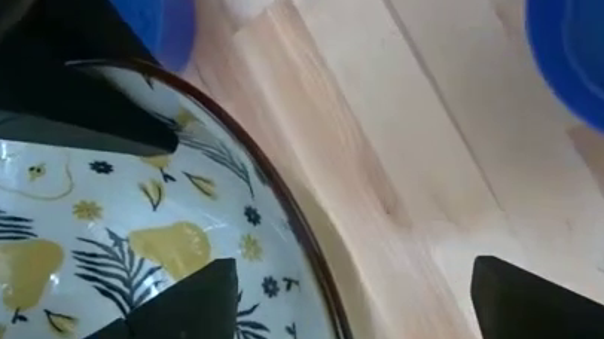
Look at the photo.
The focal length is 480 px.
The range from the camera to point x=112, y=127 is 12.4 centimetres.
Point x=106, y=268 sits 17.3 centimetres from the camera.
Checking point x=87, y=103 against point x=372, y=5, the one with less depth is point x=87, y=103.
